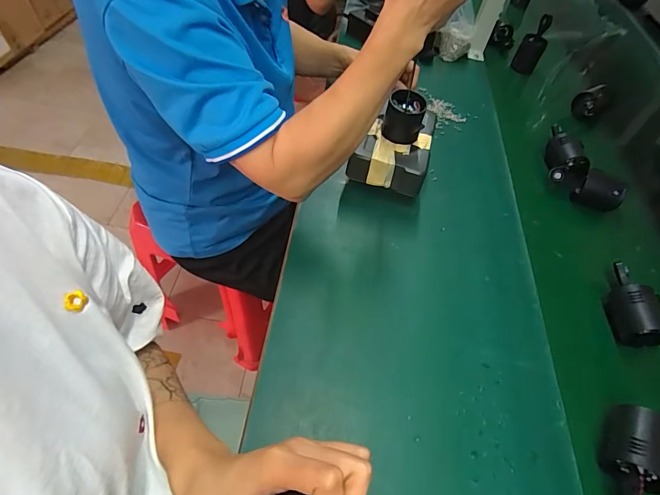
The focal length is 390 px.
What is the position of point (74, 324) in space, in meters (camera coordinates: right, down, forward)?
(-0.163, 0.049, 0.256)

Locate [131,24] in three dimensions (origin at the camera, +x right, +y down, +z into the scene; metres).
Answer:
(-0.188, -0.213, 0.378)

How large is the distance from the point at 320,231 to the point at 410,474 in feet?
1.03

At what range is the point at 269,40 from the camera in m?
0.58

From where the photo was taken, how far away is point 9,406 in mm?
205

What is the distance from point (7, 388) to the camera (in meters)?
0.21

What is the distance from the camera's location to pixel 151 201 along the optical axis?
2.193ft

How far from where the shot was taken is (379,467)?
1.249ft

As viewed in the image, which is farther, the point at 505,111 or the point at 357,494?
the point at 505,111

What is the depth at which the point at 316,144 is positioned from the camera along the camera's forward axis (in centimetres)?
42.4

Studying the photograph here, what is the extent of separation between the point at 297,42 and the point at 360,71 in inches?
16.26

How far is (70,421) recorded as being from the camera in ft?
0.75

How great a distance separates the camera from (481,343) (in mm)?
469

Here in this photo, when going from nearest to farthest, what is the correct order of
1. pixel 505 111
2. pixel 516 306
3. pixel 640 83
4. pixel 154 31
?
pixel 154 31, pixel 516 306, pixel 505 111, pixel 640 83

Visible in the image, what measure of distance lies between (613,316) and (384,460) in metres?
0.37

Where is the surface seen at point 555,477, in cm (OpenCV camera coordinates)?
(23.5, 23.8, 39.2)

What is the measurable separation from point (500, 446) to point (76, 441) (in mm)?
383

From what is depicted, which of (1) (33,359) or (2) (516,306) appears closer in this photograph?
(1) (33,359)

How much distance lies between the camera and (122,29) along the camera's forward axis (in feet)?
1.25

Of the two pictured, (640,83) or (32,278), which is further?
(640,83)

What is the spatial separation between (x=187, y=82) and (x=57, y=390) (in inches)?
12.11

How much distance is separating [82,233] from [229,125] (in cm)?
21.1

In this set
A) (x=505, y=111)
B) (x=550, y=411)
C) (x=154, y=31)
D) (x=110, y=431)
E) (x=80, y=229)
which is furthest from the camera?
(x=505, y=111)
